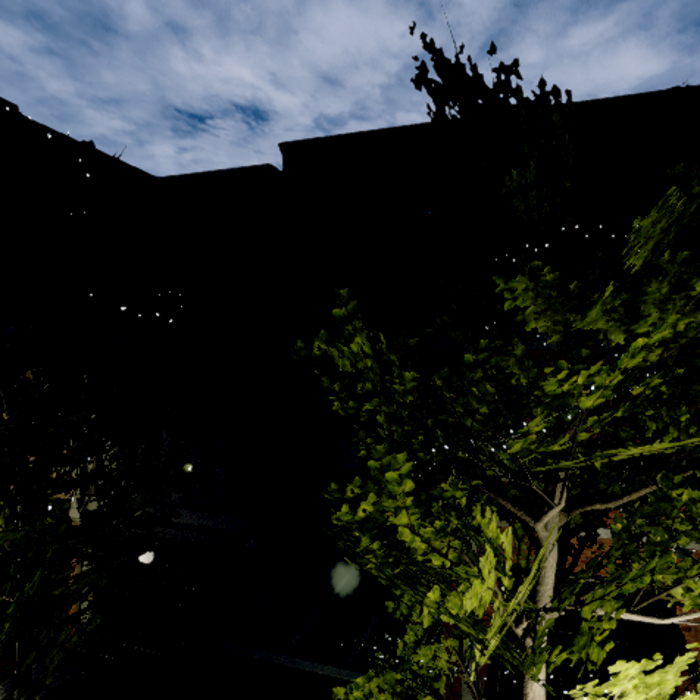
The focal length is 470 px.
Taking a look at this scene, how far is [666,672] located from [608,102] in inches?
328

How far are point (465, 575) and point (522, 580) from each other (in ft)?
8.25

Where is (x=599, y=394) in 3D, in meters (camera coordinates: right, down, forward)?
(1.48, 0.26, 2.69)

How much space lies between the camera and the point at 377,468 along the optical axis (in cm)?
390

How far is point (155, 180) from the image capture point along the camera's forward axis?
11424 mm

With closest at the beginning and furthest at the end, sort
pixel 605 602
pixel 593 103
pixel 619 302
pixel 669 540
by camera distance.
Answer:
pixel 605 602 → pixel 619 302 → pixel 669 540 → pixel 593 103

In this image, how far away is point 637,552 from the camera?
14.1 feet

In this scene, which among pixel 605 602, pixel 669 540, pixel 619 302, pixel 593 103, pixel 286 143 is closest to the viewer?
pixel 605 602

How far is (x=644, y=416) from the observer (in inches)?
202

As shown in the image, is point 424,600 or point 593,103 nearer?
point 424,600

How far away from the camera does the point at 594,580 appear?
8137 mm

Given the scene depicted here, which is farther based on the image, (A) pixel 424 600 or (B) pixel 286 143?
(B) pixel 286 143

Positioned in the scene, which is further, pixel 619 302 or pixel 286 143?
pixel 286 143

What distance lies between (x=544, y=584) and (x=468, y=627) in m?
1.62

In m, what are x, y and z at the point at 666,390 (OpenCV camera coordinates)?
(3.01, 0.37, 4.26)

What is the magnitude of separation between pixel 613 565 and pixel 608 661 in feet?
16.9

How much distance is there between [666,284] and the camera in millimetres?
3517

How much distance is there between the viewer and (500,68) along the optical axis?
11.8 feet

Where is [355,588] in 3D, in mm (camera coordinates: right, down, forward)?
(155, 4972, 10266)

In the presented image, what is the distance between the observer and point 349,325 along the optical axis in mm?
3771

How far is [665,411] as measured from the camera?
4443 mm

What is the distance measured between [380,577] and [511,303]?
2386 millimetres

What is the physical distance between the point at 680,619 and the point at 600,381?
3.13 metres
